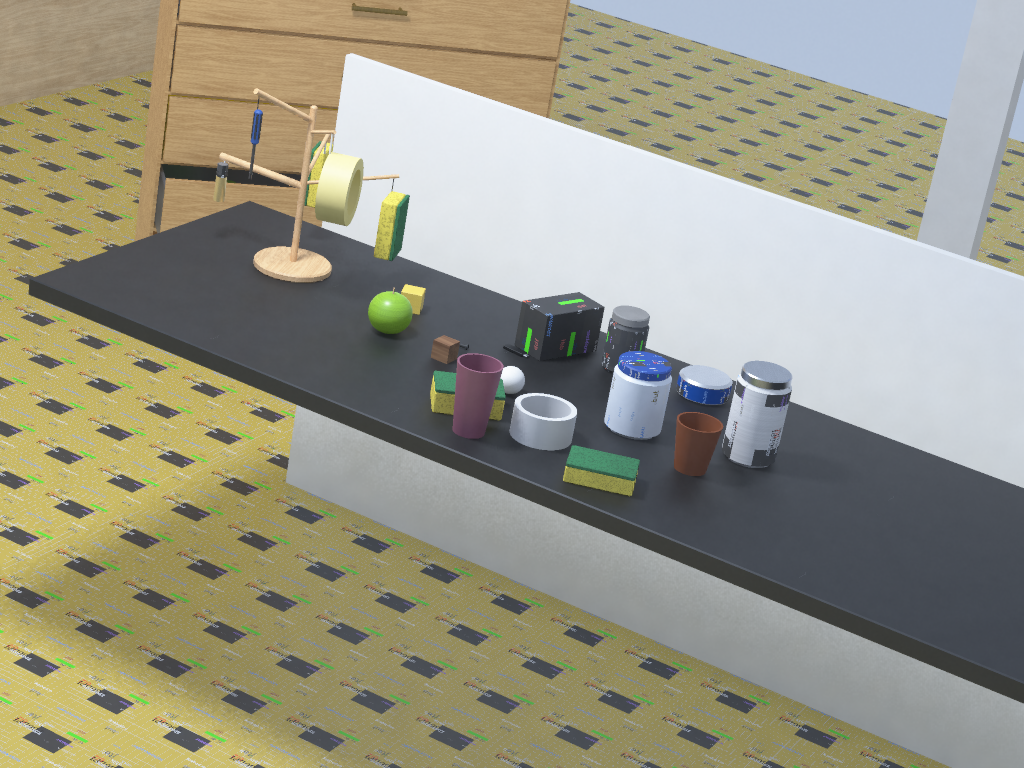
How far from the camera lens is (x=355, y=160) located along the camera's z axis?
3.709m

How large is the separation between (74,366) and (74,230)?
80.0 centimetres

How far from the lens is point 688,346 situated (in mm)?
4094

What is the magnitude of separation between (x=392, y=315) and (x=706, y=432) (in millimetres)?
583

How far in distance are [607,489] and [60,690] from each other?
108.0 cm

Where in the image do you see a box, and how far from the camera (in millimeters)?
[559, 326], 3689 millimeters

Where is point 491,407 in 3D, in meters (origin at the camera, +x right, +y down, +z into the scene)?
(-0.030, 0.034, 3.382)

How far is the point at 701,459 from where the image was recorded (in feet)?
11.101

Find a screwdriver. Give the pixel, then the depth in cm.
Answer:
(255, 136), 369.3 cm

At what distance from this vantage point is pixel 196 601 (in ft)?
13.631

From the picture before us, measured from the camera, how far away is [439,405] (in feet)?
11.296

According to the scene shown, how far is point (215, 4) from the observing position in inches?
201.17

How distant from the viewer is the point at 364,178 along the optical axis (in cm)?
382.8

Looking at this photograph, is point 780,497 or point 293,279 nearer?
point 780,497

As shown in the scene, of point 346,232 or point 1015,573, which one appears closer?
point 1015,573

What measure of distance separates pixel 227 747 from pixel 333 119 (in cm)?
194.5

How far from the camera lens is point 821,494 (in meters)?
3.412

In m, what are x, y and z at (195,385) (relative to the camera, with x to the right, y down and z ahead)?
(-0.679, 0.003, 4.984)

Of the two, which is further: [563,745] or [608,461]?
[563,745]
